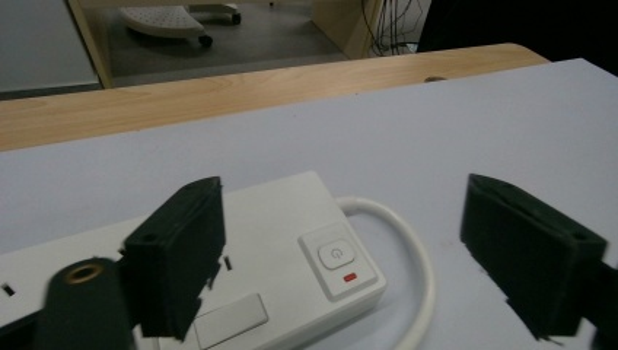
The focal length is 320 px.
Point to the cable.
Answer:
(423, 257)

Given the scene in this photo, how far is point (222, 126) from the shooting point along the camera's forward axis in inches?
10.32

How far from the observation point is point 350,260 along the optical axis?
0.533 ft

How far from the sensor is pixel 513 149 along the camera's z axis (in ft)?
0.955

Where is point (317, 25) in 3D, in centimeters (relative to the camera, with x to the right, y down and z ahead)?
(4.8, -95.5, 201.2)

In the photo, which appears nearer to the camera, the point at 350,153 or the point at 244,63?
the point at 350,153

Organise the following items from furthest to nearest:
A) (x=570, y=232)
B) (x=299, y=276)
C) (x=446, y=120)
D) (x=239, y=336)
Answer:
(x=446, y=120), (x=299, y=276), (x=239, y=336), (x=570, y=232)

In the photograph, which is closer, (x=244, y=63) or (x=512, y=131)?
(x=512, y=131)

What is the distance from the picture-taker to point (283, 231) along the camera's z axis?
0.172 metres

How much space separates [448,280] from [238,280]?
0.126 meters

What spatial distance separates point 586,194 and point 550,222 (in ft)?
0.865

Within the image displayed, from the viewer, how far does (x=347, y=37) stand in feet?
5.673

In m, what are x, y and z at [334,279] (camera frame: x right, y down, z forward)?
(0.012, 0.051, 0.155)

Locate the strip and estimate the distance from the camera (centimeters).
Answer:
(279, 241), 16.7 centimeters

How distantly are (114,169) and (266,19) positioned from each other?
2026 millimetres

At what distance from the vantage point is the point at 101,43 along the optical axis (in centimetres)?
130.9

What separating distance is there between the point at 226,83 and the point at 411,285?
0.271 metres

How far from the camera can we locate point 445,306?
0.180 m

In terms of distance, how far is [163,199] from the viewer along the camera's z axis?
8.11 inches
